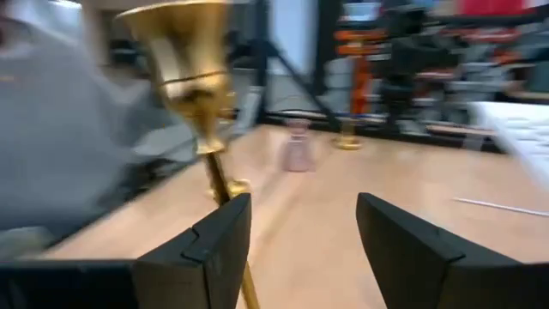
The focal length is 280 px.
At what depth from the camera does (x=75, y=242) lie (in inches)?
13.91

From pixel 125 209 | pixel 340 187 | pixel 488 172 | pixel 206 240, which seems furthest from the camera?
pixel 488 172

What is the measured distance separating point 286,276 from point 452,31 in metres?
2.209

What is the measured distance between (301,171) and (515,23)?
2.081 meters

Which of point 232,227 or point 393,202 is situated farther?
point 393,202

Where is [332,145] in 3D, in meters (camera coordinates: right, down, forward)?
(0.139, -0.026, 0.685)

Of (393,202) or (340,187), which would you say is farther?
(340,187)

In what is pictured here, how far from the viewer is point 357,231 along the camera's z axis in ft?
1.240

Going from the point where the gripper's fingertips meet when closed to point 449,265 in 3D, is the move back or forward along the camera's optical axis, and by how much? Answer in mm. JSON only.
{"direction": "back", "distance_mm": 53}

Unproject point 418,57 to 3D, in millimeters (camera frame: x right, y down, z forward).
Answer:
(251, -174, 486)

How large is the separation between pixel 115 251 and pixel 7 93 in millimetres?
266

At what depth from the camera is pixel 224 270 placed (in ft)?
0.235

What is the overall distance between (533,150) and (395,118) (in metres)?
0.446

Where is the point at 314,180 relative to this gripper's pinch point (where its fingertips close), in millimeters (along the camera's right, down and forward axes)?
(61, 27, 406)

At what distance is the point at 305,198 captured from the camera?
454 mm

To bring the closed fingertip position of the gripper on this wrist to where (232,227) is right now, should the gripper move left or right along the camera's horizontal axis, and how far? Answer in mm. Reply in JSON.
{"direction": "left", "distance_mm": 23}

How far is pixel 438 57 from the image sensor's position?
0.471m

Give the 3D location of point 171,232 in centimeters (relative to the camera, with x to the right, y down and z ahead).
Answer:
(-14.1, 10.3, 37.4)

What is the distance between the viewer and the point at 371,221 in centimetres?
9.2

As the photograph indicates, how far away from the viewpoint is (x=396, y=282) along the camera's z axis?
0.252 feet

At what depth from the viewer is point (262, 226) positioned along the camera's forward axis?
1.269ft

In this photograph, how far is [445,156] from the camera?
2.049 feet

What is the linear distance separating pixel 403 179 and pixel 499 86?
1.921m

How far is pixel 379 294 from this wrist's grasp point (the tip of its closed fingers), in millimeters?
235

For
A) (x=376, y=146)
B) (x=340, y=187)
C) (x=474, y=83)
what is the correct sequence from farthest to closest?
1. (x=474, y=83)
2. (x=376, y=146)
3. (x=340, y=187)

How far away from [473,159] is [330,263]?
0.487m

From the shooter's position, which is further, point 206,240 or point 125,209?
point 125,209
